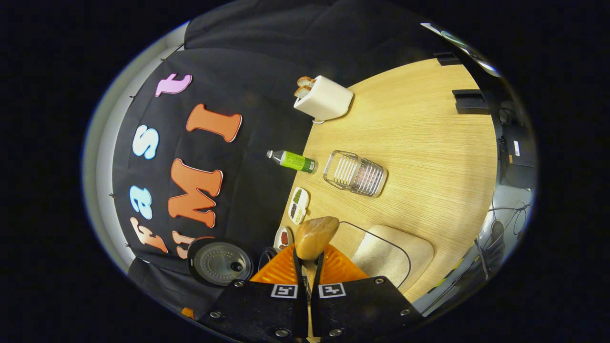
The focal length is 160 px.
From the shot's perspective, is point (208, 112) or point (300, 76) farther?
point (300, 76)

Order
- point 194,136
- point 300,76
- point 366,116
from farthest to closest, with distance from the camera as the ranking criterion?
point 300,76 → point 194,136 → point 366,116

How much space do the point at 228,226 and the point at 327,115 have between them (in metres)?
0.808

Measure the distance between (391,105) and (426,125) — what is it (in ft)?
0.435

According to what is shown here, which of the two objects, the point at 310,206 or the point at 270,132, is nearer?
the point at 310,206

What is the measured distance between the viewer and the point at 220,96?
1.966 feet

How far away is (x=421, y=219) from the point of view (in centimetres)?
19.1

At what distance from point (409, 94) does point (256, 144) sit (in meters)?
0.691

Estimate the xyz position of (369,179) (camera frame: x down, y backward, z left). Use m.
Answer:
(0.009, -0.270, -0.121)

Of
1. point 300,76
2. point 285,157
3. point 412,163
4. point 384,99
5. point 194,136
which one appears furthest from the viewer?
point 300,76

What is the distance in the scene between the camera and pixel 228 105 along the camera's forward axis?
0.629 meters

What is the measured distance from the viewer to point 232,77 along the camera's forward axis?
1.932 ft

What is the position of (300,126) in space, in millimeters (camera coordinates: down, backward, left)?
(-297, -795, 23)

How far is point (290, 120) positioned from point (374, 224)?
0.694m

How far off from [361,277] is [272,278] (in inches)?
2.36

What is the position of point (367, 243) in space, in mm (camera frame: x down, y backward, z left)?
(160, -265, -127)

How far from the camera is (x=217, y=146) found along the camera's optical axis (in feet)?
2.157

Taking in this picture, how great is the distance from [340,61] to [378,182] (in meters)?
0.754

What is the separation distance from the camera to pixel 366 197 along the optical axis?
331mm

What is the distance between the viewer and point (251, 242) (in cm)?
81.2

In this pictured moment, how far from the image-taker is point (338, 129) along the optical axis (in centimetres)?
53.5

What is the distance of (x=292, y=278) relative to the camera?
0.255 feet
